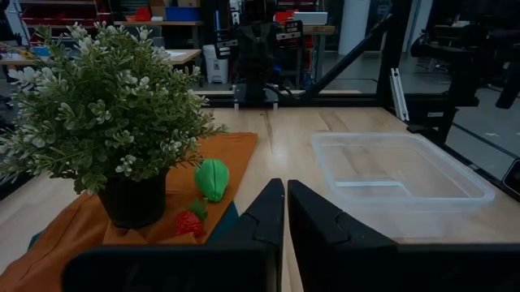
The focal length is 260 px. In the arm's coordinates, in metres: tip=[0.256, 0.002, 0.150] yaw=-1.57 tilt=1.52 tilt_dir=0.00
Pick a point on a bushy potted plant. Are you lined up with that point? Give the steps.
Bushy potted plant: at (106, 114)
Going straight down, the gripper lands: below the picture
Error right in the picture ≈ -0.133 m
Error up in the picture ≈ 0.107 m
Picture right, in the arm's axes = (cos(yaw), sin(yaw)) = (cos(-1.57), sin(-1.57)) = (0.001, -1.000)
Picture up, in the arm's axes = (-sin(yaw), cos(yaw)) = (1.000, 0.001)
Move = error right * picture right + error up * picture up = -0.133 * (0.001, -1.000) + 0.107 * (1.000, 0.001) = (0.107, 0.133) m
Goal = tip + move = (0.256, 0.002) + (0.107, 0.133) = (0.363, 0.135) m
Length of the move = sqrt(0.107^2 + 0.133^2) = 0.171 m
Lined up (within 0.02 m)? 0.171 >= 0.02, so no
